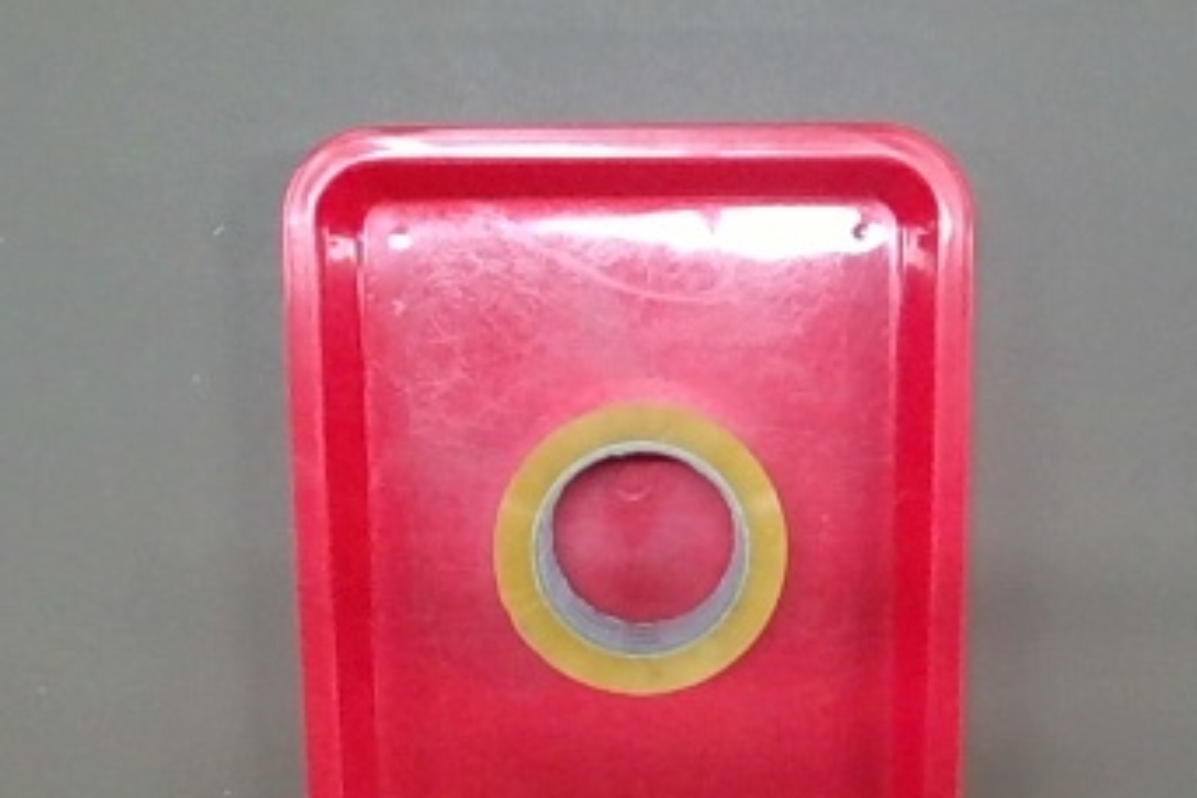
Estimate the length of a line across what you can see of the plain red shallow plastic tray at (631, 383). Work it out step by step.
Physical span ≈ 26.3 cm
Edges: (299, 540), (964, 540)
Span in pixels = 964 − 299 = 665 px
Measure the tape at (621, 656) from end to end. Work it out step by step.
Physical span ≈ 11.2 cm
Edges: (640, 404), (640, 694)
Span in pixels = 694 − 404 = 290 px
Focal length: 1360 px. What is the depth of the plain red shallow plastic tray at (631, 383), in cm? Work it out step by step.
Depth = focal length × physical span ÷ span in pixels = 1360 × 26.3 ÷ 665 = 53.8 cm
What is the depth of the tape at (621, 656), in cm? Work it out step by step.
Depth = focal length × physical span ÷ span in pixels = 1360 × 11.2 ÷ 290 = 52.5 cm
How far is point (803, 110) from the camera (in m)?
0.540
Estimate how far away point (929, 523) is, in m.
0.541
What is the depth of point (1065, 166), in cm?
54.3
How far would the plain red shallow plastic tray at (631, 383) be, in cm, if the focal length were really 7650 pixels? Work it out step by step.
Depth = focal length × physical span ÷ span in pixels = 7650 × 26.3 ÷ 665 = 302.5 cm
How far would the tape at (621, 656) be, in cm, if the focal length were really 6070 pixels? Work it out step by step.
Depth = focal length × physical span ÷ span in pixels = 6070 × 11.2 ÷ 290 = 234.4 cm
